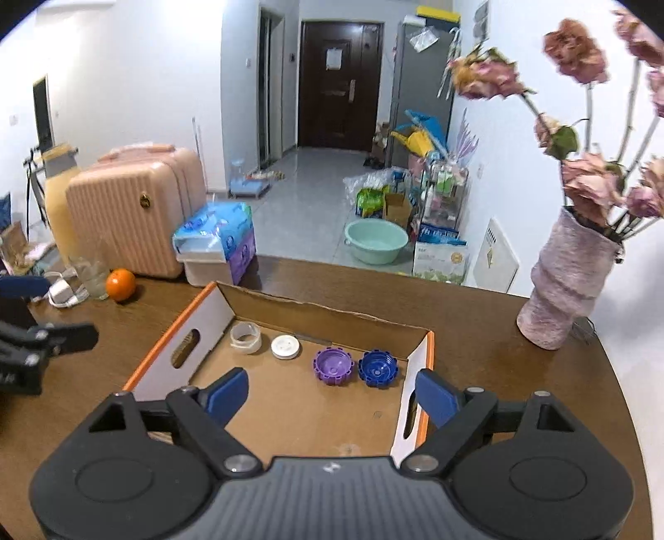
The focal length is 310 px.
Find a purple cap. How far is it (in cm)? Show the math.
Location: (333, 364)
Edges: (313, 361), (351, 371)
Apparent size = √((351 − 313)² + (371 − 361)²) = 39 px
True size ≈ 5.4 cm
Distance = focal length × true size / apparent size = 310 × 5.4 / 39 = 42.9 cm
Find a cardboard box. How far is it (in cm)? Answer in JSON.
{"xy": [291, 415], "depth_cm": 37.0}
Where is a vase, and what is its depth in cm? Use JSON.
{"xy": [577, 259], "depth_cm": 35.4}
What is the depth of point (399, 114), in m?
2.416
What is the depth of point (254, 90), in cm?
269.3
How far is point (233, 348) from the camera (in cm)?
44.3
